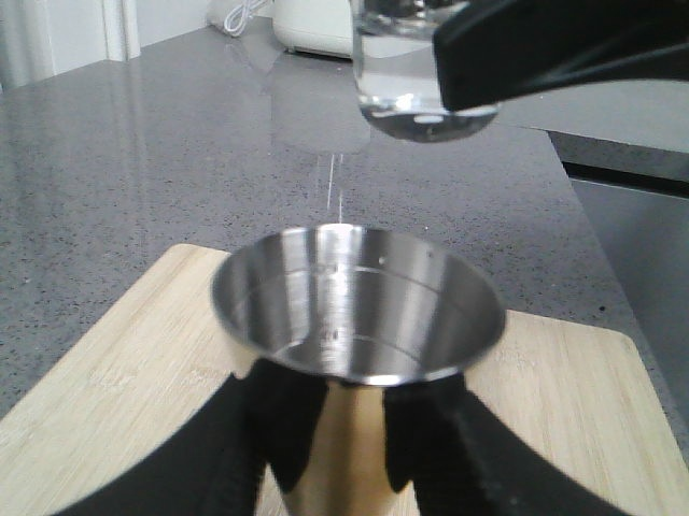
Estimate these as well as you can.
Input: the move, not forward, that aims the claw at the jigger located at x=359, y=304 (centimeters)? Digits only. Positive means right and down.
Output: (0.3, -2.0)
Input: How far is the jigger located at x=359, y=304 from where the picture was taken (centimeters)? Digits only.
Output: 11.0
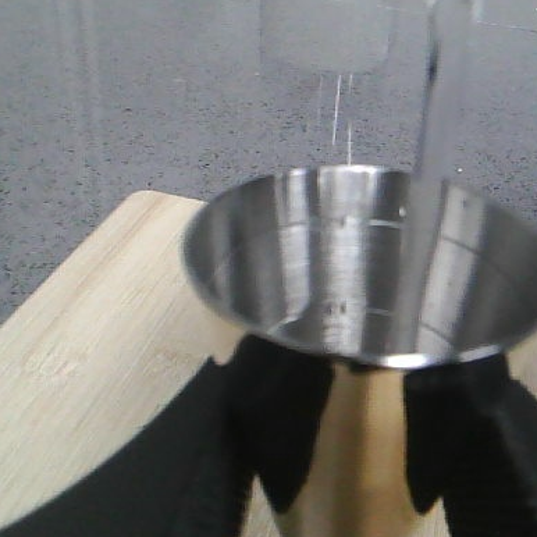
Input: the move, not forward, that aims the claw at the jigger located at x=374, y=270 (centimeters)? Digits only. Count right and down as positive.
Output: (0.3, -2.0)
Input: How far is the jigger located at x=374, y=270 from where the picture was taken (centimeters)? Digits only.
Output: 10.9
